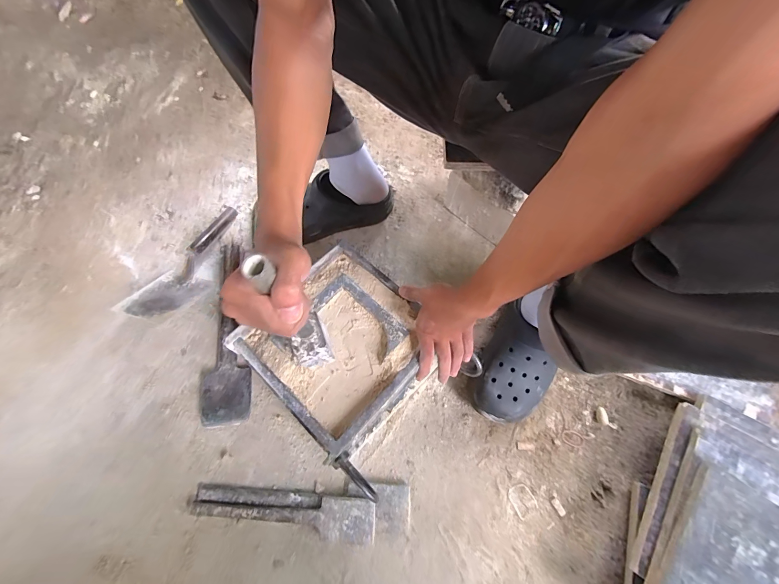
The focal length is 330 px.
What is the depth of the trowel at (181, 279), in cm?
64.2
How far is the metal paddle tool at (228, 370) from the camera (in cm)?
61.0
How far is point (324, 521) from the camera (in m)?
0.484
